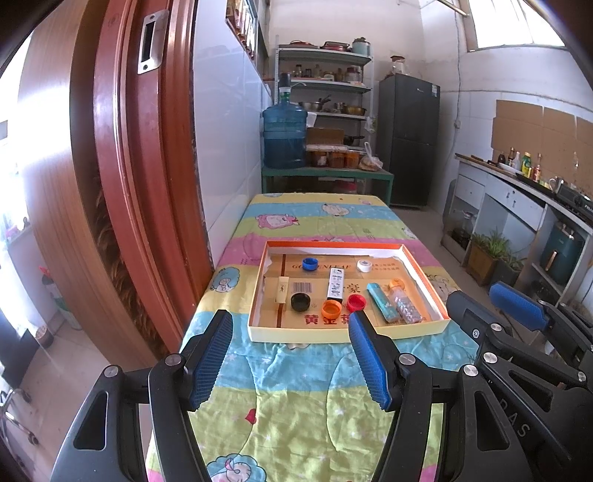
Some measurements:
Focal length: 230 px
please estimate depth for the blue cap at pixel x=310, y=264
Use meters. Approximately 0.449 meters.
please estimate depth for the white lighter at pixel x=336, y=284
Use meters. Approximately 0.377 meters.
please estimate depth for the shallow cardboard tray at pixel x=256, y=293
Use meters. Approximately 0.347 meters.
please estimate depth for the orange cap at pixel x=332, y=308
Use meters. Approximately 0.346 meters.
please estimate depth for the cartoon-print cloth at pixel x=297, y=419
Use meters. Approximately 0.202 meters.
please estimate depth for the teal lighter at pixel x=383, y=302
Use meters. Approximately 0.340 meters.
